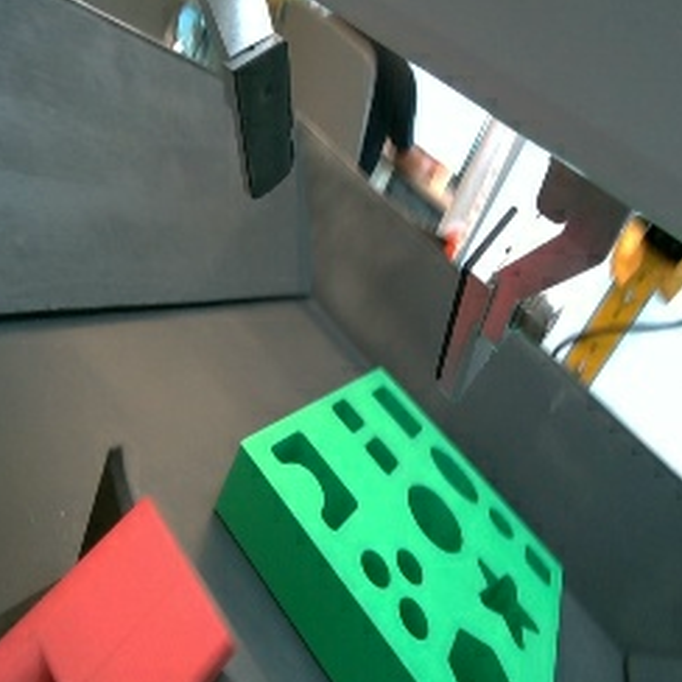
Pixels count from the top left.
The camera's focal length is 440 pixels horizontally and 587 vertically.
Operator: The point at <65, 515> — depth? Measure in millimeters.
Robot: about 246 mm
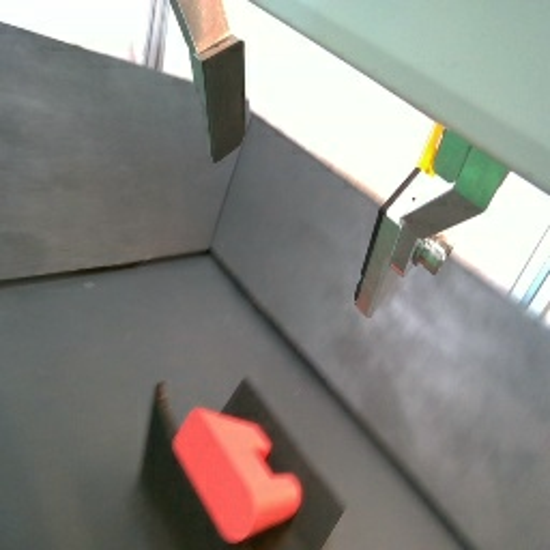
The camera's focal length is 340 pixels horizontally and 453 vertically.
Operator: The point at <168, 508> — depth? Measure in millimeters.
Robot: about 232 mm
